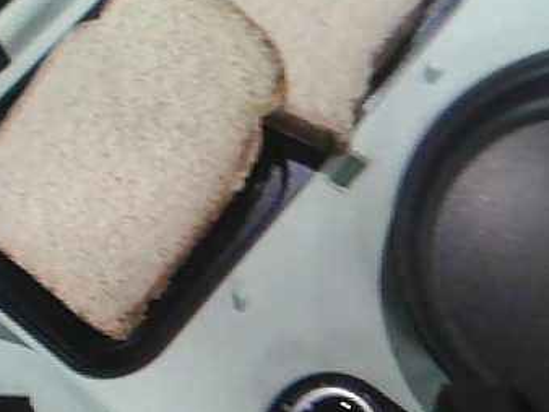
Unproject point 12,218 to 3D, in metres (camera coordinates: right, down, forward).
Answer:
(-0.106, 0.005, 0.317)

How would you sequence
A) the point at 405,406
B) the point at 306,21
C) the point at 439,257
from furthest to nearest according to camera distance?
1. the point at 306,21
2. the point at 439,257
3. the point at 405,406

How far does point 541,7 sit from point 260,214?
0.149 metres

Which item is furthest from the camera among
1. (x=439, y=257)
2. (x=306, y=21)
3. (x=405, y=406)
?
(x=306, y=21)

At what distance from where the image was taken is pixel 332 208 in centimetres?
32.0

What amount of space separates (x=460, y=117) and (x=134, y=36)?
0.134 meters

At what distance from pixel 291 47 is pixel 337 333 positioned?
0.118 m

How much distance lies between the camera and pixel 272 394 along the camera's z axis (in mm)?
292

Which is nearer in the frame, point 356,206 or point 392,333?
point 392,333

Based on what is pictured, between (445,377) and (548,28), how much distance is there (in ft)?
0.509

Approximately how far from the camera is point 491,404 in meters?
0.099

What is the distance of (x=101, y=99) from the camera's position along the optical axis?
32.4 centimetres

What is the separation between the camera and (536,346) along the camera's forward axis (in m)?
0.296

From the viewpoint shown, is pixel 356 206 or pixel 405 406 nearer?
pixel 405 406

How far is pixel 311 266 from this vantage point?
31.1 cm

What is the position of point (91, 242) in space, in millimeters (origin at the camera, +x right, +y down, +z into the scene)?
(-71, 14, 306)

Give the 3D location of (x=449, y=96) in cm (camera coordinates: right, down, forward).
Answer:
(7.1, -4.5, 33.7)

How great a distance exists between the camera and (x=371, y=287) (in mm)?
306

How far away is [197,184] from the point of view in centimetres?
30.4

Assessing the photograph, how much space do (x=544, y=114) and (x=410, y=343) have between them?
0.109 meters

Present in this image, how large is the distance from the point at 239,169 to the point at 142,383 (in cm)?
8.9

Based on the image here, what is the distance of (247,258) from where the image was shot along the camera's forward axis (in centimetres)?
31.4
